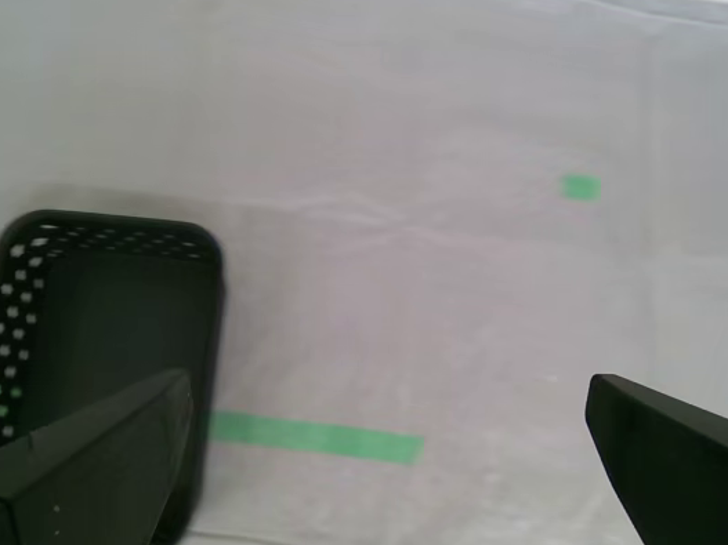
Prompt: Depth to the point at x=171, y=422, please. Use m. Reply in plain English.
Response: The point at x=171, y=422 sits 0.093 metres from the camera.

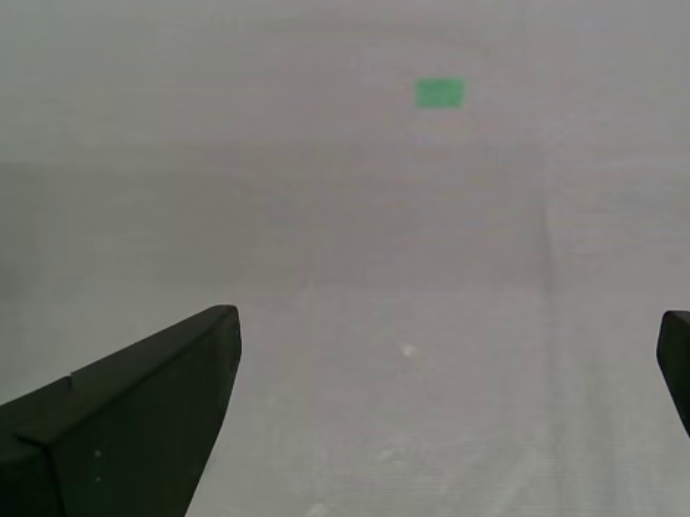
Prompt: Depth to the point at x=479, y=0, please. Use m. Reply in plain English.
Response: The point at x=479, y=0 sits 0.341 metres from the camera.

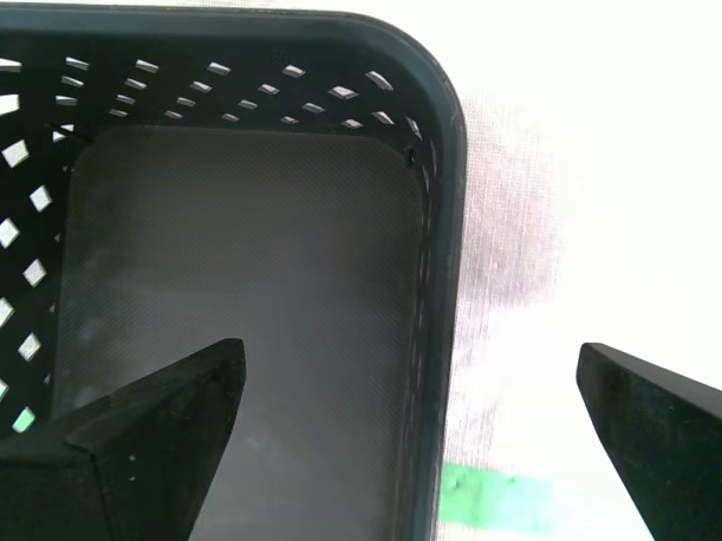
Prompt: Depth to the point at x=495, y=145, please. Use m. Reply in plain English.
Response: The point at x=495, y=145 sits 0.144 metres from the camera.

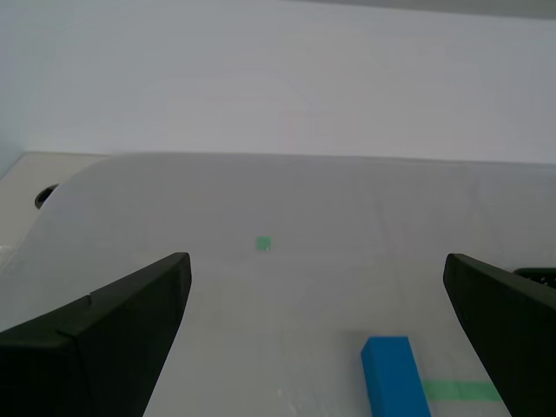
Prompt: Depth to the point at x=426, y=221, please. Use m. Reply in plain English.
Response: The point at x=426, y=221 sits 0.497 metres from the camera.

